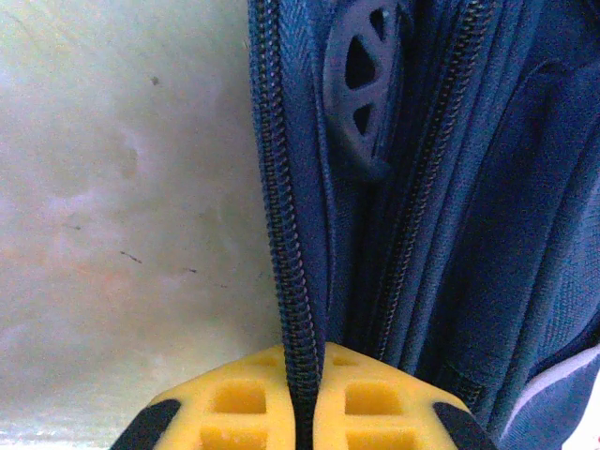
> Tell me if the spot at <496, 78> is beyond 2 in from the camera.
yes
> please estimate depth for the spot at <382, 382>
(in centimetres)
I'd say 7.0 cm.
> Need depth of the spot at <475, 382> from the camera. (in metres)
The camera is 0.115 m from the spot at <475, 382>.
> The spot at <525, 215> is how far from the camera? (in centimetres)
Around 10.9 cm.
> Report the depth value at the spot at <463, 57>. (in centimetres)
Estimated at 8.6 cm.
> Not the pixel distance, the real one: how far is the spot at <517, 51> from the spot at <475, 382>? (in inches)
Roughly 3.9 in in a straight line.
